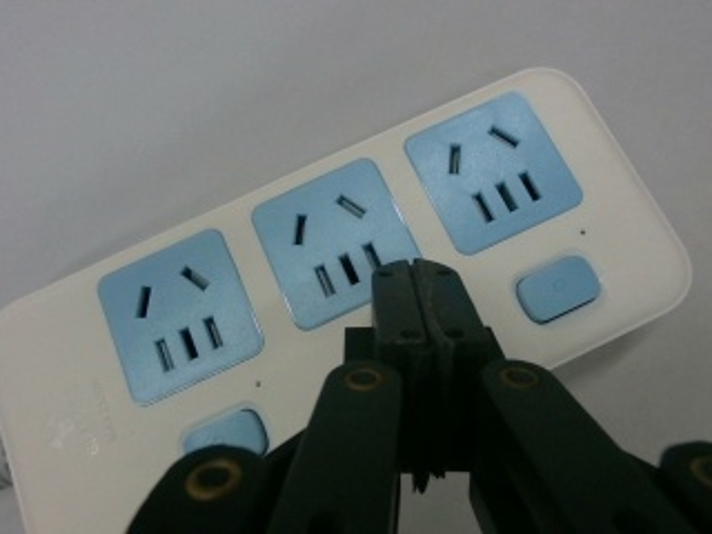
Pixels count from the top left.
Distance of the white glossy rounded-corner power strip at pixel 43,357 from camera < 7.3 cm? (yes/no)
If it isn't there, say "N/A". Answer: no
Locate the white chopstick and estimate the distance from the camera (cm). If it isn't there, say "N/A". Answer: N/A
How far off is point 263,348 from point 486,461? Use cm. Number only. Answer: 6
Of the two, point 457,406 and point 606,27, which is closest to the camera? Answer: point 457,406
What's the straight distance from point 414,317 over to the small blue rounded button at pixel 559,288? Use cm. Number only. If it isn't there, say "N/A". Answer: 5
